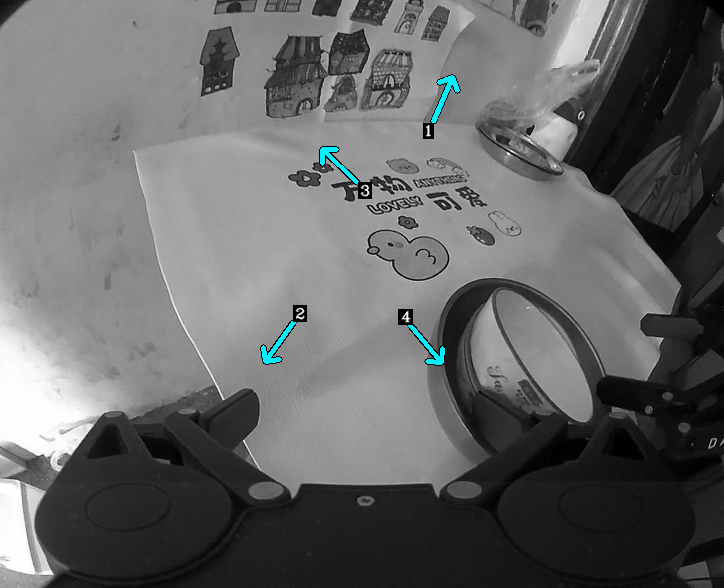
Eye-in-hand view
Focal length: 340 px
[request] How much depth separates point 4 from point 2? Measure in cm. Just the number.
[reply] 3.4
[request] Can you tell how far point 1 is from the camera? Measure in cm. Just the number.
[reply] 46.0
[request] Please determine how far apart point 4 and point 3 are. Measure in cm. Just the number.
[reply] 30.9
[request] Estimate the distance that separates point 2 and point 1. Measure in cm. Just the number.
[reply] 54.7
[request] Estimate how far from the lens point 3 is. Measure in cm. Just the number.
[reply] 36.0
